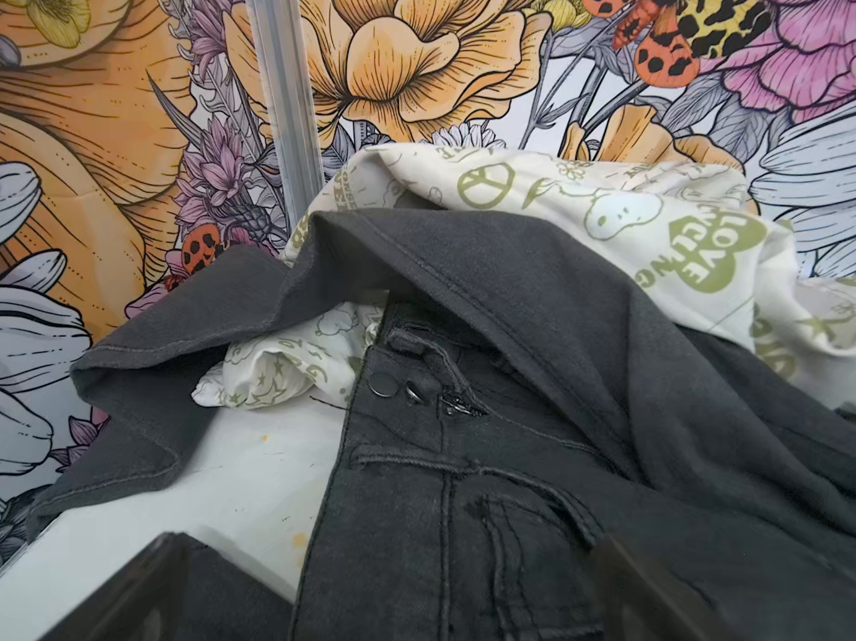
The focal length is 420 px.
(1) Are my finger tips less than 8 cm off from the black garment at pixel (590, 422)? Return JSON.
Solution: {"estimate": false}
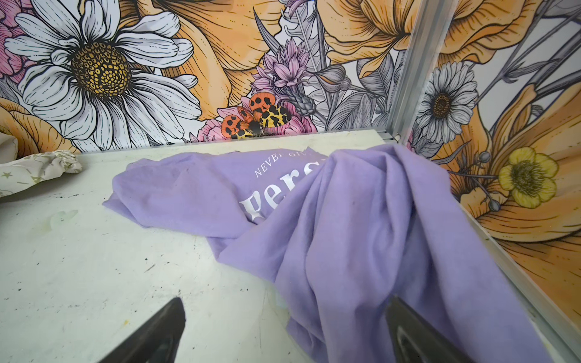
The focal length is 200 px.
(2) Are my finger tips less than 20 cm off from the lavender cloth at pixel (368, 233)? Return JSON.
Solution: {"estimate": true}
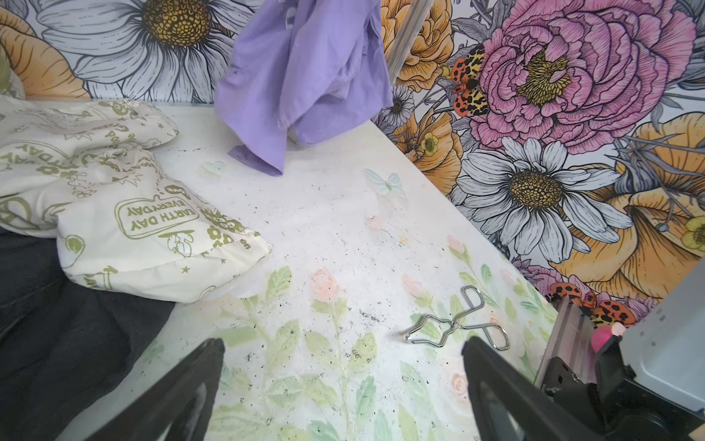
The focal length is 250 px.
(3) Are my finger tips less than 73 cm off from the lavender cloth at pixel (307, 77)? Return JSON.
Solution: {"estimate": true}
